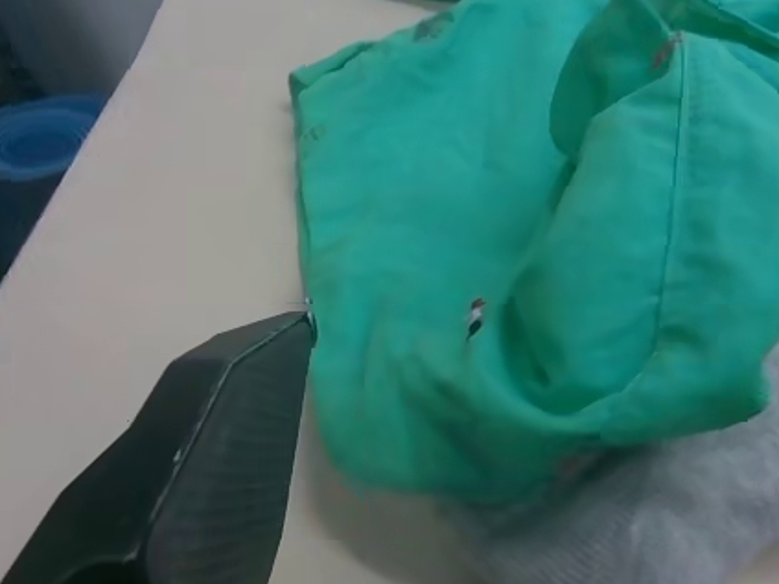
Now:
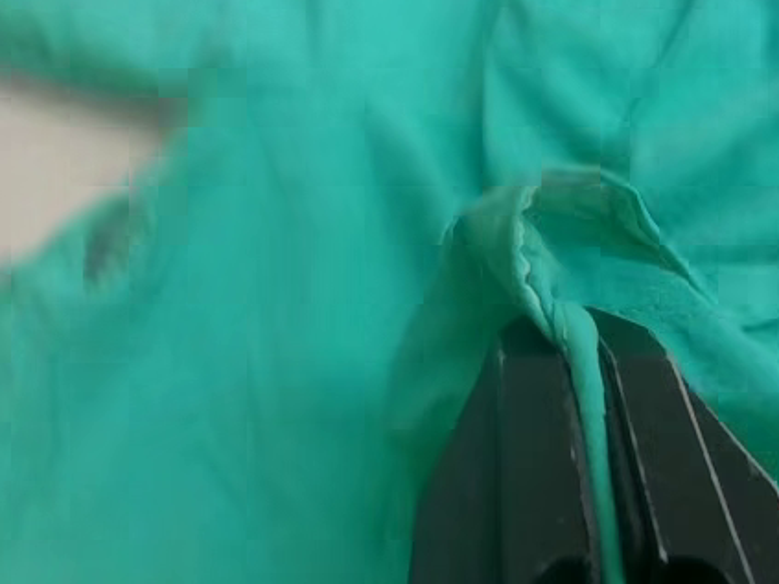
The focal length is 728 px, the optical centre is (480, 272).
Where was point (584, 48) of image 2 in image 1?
out of view
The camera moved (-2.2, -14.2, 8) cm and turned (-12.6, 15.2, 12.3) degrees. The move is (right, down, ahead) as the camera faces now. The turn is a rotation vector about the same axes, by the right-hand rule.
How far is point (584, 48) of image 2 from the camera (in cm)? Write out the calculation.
Same point in image 1: out of view, so can't triangulate
Estimated depth ≈ 18.8 cm
